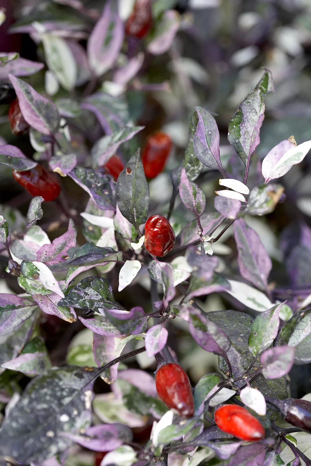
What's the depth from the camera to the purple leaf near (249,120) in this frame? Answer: 7.7 inches.
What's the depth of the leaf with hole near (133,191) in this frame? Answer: 7.7 inches.
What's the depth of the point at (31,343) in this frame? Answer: 8.9 inches.
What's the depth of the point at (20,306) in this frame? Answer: 8.2 inches.
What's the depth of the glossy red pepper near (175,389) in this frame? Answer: 7.0 inches.
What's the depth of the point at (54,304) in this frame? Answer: 7.8 inches.
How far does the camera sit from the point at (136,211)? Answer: 7.8 inches.
